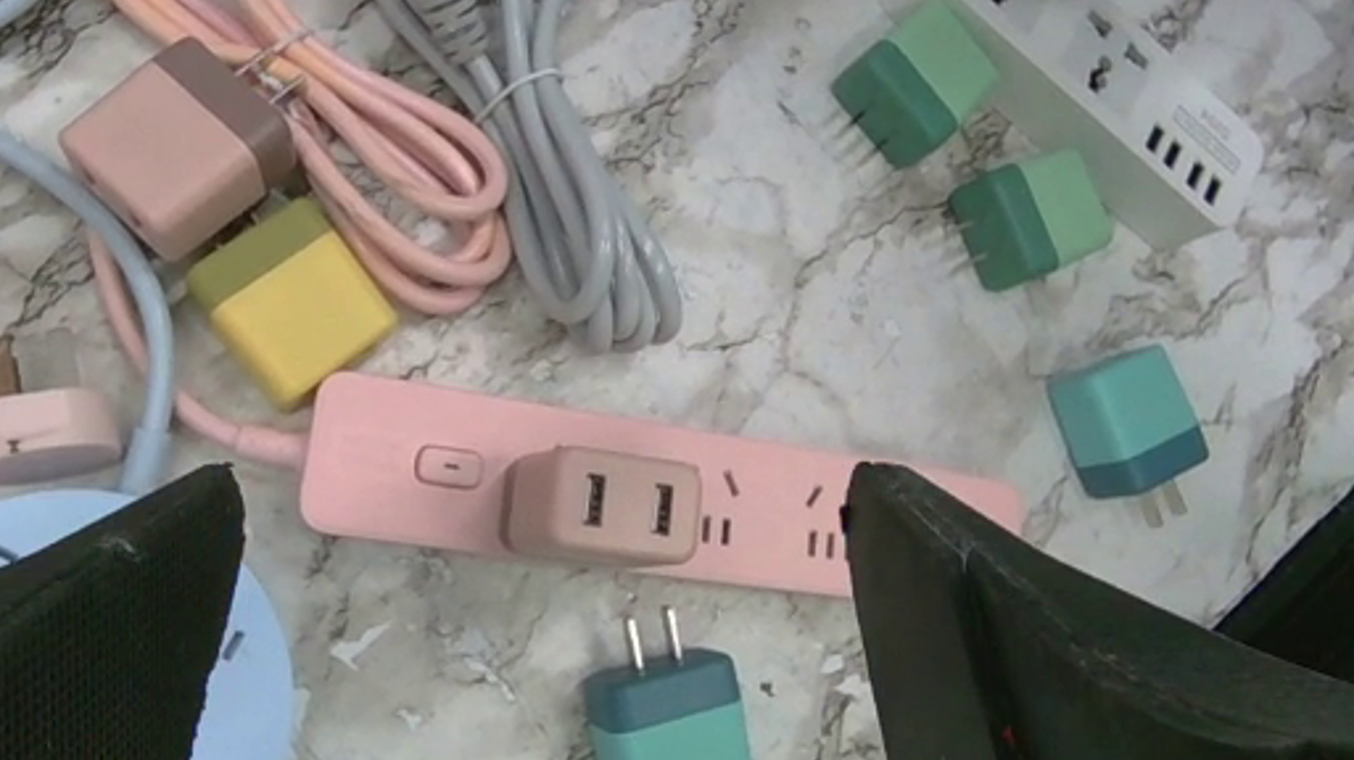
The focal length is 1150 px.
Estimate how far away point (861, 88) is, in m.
0.402
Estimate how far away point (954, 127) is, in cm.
39.7
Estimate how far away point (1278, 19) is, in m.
0.504
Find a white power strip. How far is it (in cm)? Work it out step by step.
Pixel: (1096, 93)
Edges: (1027, 139), (1130, 22)
Apparent size = sqrt((1130 - 1027)^2 + (139 - 22)^2) = 156 px
Real size ≈ 5.7 cm
Distance from the camera = focal length * real size / apparent size = 1150 * 5.7 / 156 = 42.0 cm
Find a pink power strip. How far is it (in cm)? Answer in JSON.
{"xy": [413, 444], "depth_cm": 31.0}
